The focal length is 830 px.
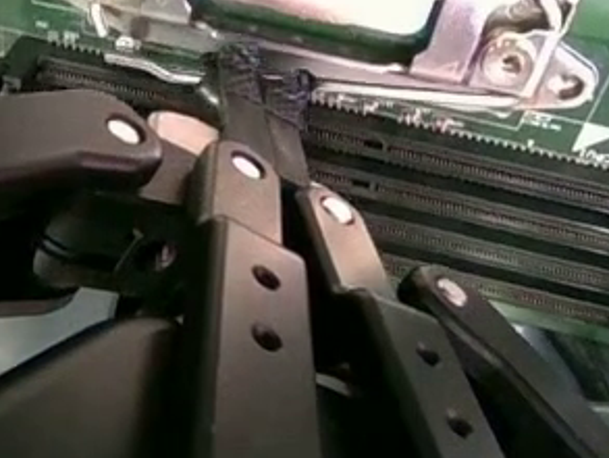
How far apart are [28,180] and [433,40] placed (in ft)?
0.25

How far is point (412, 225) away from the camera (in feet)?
0.59

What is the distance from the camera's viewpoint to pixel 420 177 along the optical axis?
0.17m

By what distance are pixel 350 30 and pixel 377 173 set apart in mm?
35

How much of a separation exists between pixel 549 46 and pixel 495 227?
1.74 inches

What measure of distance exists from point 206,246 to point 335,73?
7.1cm

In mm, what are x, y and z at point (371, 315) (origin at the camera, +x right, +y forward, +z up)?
(7, 100, -10)

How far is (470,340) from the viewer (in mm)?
115

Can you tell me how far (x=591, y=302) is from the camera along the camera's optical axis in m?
0.18

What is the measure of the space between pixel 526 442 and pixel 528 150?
7.1 centimetres

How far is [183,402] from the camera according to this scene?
7.4cm

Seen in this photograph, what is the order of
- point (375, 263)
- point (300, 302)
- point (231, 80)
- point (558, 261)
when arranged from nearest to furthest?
point (300, 302) → point (375, 263) → point (231, 80) → point (558, 261)

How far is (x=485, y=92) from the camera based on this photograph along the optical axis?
0.15 meters

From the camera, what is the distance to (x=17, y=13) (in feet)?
0.51

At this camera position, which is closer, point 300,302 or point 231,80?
point 300,302

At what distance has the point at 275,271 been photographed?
9.5cm

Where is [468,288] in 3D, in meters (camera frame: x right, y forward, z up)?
(0.024, 0.128, -0.009)

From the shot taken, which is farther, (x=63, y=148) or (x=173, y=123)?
(x=173, y=123)

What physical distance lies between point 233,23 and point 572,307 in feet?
0.32

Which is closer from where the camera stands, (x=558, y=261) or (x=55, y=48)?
(x=55, y=48)

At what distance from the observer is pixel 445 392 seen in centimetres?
9.2

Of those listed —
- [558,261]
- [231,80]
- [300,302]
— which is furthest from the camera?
[558,261]

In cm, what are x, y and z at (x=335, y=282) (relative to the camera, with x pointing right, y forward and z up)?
(0.4, 10.8, -0.7)
